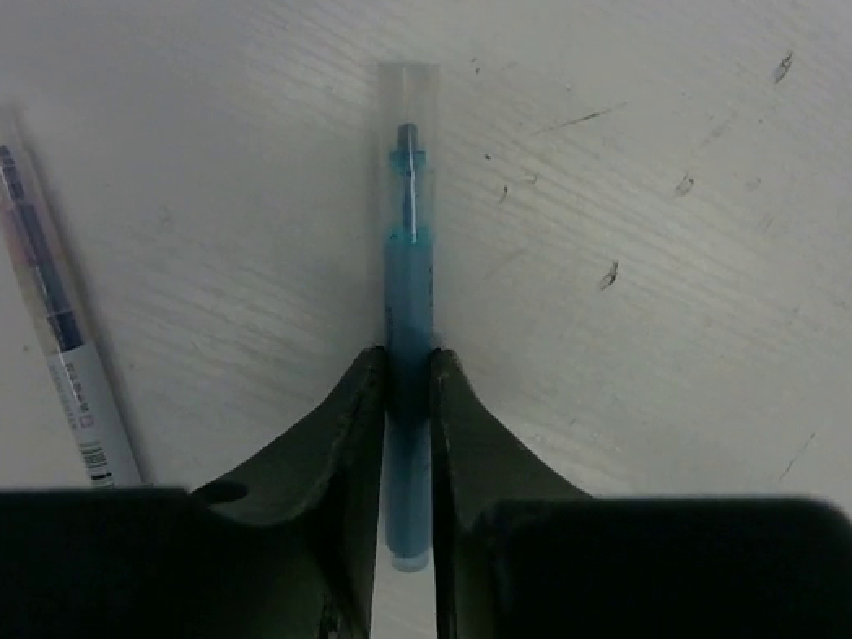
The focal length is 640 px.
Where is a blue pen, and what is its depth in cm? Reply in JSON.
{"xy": [405, 86], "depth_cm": 13.8}
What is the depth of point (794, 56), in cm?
14.3
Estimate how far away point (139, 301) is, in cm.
14.3
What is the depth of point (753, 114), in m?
0.145
